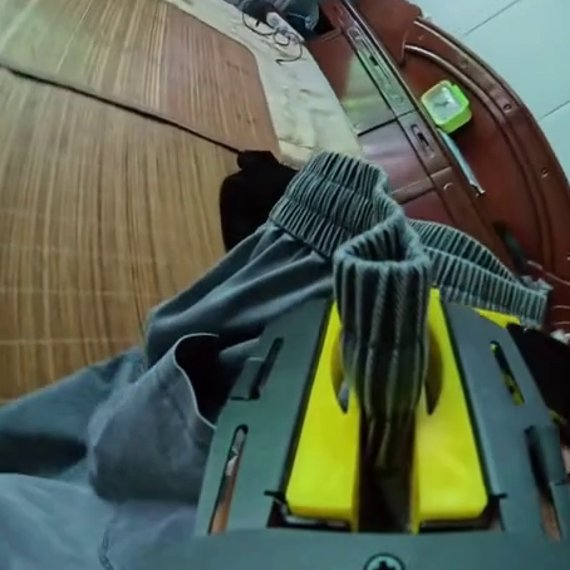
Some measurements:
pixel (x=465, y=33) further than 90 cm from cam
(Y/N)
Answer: Y
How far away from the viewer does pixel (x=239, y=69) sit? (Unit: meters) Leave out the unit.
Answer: 1.188
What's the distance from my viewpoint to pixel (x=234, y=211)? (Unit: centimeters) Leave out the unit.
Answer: 77.7
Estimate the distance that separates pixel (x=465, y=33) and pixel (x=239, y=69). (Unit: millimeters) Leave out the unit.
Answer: 1114
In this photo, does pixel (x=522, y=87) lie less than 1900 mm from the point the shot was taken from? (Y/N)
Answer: Y
